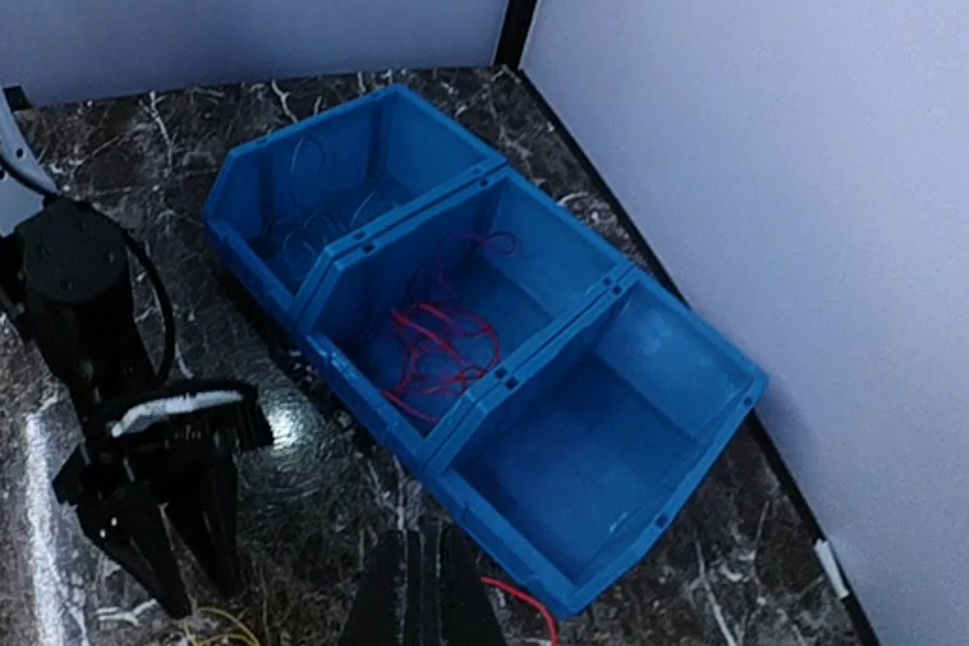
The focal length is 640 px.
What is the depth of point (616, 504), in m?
0.49
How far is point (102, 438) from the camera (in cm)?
30.3
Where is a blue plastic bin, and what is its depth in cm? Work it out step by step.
Location: (308, 190)
Endpoints: (226, 264), (434, 109)
Span in pixels = sqrt((434 - 226)^2 + (264 - 109)^2) = 259 px
Real span ≈ 25.0 cm
Distance = focal length * real span / span in pixels = 640 * 25.0 / 259 = 61.8 cm
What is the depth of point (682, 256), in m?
0.68
